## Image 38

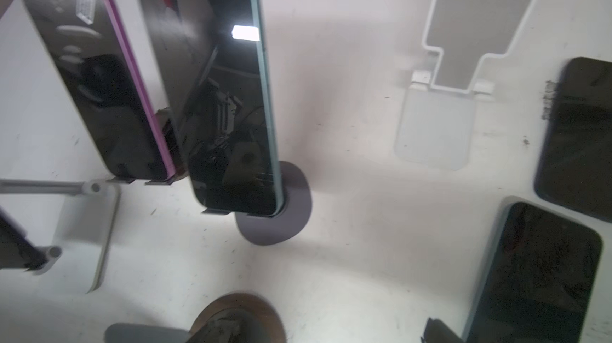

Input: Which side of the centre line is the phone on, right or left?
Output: left
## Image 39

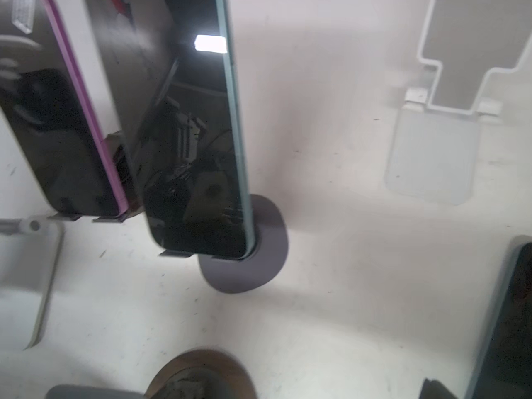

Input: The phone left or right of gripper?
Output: left
